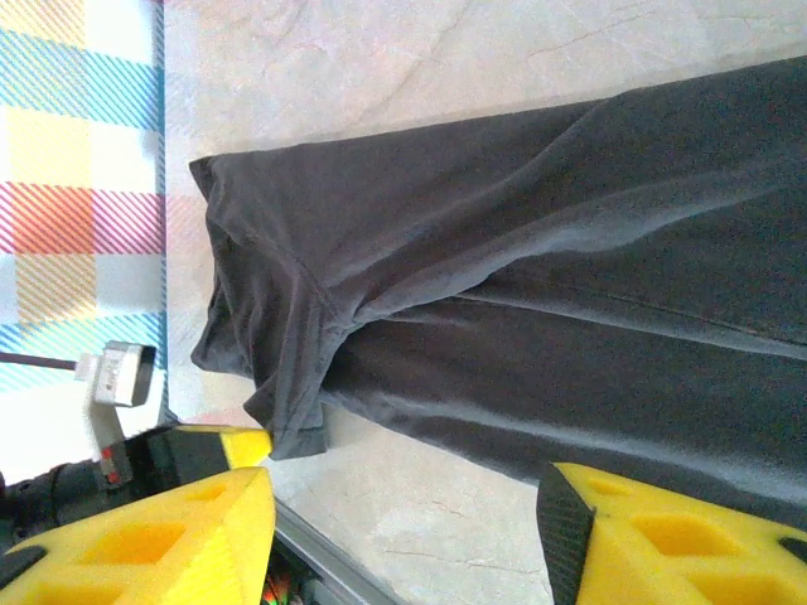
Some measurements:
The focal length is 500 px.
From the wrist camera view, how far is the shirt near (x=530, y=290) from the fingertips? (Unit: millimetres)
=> About 198 mm straight-line.
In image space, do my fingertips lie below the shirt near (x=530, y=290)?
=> Yes.
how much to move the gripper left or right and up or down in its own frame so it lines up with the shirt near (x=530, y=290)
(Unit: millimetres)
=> It's 71 mm to the right and 41 mm down.
